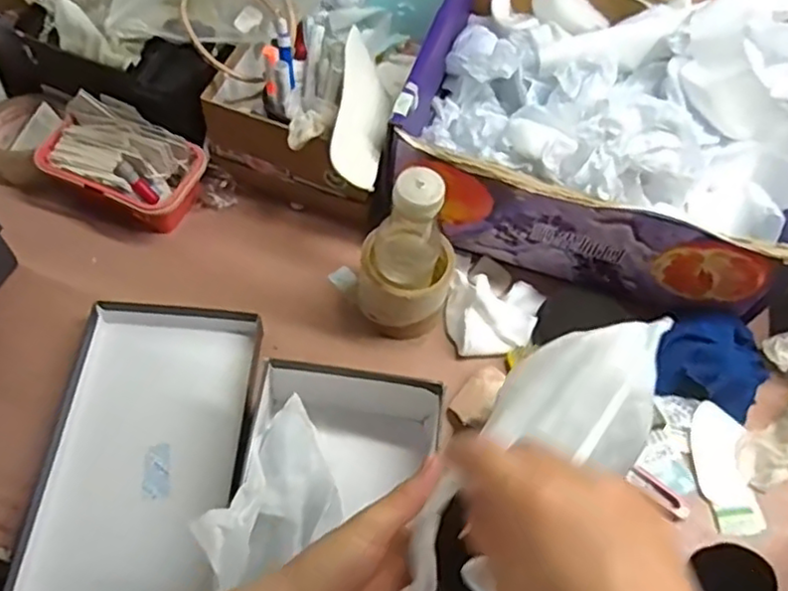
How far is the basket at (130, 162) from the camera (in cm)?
71.2
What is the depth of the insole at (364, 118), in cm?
64.7
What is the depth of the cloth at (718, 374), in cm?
65.9
